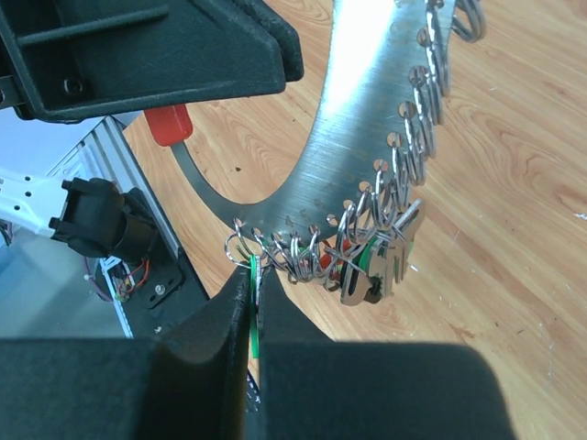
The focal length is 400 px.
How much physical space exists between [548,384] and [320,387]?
15.26 inches

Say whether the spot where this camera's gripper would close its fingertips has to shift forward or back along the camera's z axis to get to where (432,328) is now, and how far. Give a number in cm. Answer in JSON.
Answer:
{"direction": "forward", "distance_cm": 23.5}

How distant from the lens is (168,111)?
0.412 ft

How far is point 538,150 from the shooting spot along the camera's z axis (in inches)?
15.82

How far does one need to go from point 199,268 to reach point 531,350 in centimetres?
37.6

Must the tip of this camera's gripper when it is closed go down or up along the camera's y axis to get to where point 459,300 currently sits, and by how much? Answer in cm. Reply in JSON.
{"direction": "down", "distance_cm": 5.8}

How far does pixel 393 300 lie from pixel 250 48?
0.354 m

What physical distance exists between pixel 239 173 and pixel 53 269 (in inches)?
14.59

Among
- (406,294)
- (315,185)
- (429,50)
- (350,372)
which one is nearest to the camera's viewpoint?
(350,372)

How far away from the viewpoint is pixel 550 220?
0.376 meters

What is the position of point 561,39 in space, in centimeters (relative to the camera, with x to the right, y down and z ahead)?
(28.6, -19.3, 43.2)

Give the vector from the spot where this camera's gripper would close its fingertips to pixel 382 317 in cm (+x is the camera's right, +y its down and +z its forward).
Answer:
(10.4, 8.1, 25.7)

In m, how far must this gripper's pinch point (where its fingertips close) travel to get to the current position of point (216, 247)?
0.382

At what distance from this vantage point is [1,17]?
107 millimetres

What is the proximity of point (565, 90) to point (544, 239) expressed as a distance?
0.162 meters

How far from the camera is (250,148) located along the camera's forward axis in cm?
55.7

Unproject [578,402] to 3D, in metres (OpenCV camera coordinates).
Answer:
(0.226, 0.145, 0.324)

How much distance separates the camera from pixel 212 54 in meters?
0.101

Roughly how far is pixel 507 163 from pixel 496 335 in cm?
17.1

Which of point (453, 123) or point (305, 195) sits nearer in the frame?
point (305, 195)

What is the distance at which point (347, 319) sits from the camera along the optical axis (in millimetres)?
419

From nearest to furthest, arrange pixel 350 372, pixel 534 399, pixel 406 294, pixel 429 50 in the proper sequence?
pixel 350 372, pixel 429 50, pixel 534 399, pixel 406 294

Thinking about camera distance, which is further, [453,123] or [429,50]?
[453,123]

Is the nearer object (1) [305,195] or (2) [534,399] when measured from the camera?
(1) [305,195]

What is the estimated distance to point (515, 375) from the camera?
1.134 feet

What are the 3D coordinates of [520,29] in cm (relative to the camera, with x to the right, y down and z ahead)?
(25.7, -21.6, 45.5)

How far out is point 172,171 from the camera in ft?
1.988
